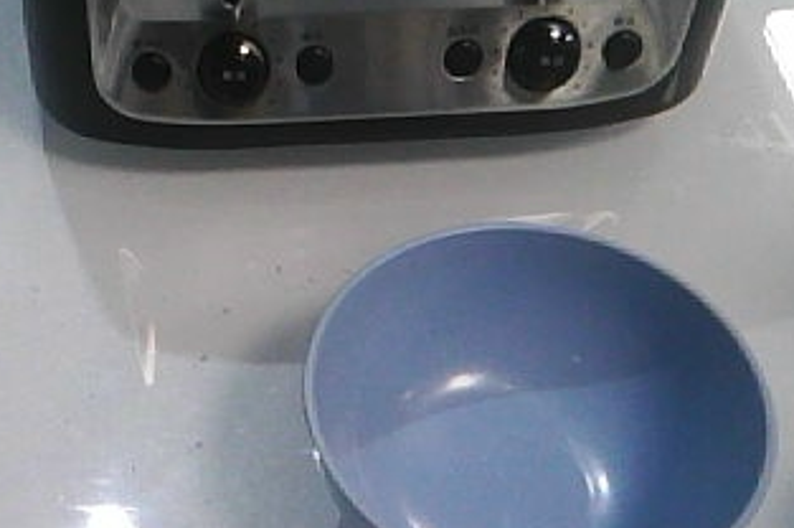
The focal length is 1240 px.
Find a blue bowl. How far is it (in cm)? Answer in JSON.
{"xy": [544, 407], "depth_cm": 41.8}
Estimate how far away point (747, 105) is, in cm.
52.0
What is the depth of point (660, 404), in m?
0.399
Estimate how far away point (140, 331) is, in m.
0.448
